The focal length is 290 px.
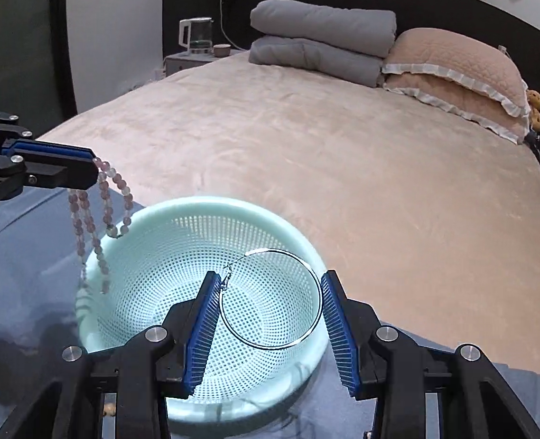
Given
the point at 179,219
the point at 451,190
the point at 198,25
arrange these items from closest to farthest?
the point at 179,219
the point at 451,190
the point at 198,25

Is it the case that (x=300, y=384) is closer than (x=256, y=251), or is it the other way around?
(x=300, y=384)

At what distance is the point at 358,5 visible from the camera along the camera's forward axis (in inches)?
45.01

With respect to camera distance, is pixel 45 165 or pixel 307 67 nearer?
pixel 45 165

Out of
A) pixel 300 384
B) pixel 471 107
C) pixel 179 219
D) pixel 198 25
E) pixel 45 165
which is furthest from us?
pixel 198 25

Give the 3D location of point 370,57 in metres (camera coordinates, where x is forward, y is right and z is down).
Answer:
(1.005, 0.414, -0.653)

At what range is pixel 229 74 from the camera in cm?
97.9

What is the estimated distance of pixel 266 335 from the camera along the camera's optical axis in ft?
0.875

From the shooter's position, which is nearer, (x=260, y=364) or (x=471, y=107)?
(x=260, y=364)

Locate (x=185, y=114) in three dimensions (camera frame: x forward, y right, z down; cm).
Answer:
(66.7, -21.0, -25.8)

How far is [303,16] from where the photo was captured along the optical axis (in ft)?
3.250

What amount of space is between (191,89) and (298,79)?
0.402 meters

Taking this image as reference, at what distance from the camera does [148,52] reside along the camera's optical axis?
5.793 ft

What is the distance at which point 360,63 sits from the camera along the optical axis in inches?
39.86

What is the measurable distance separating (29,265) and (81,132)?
41.8 cm

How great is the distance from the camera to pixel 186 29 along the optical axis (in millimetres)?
1358

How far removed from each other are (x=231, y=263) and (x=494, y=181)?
0.648 m

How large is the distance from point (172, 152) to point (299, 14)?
0.923 metres

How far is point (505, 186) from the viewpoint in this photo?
539mm

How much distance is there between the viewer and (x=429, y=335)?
0.880 ft

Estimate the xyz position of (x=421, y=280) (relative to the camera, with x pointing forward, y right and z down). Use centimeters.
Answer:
(32.8, 19.0, 7.8)

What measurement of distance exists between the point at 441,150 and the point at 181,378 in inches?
30.20

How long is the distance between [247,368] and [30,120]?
1812mm
